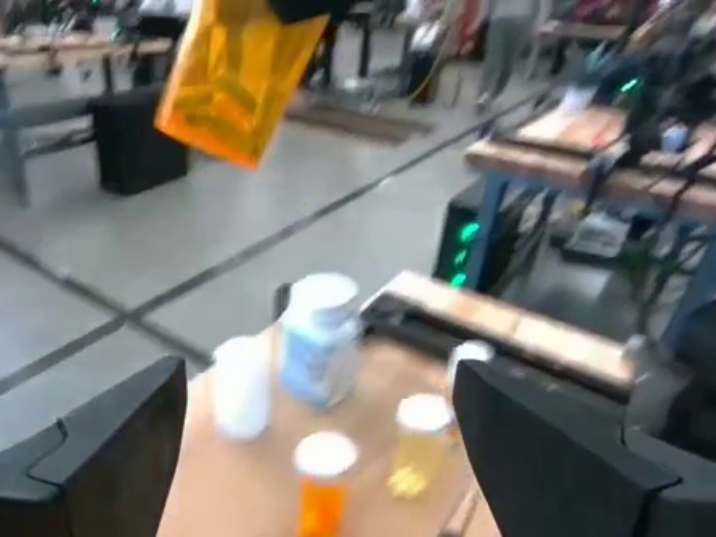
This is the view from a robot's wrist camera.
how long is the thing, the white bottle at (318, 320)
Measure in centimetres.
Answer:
The maximum extent of the white bottle at (318, 320) is roughly 9.1 centimetres.
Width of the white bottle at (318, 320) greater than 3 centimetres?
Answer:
yes
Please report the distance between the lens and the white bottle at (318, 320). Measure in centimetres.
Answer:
The white bottle at (318, 320) is at a depth of 34.2 centimetres.
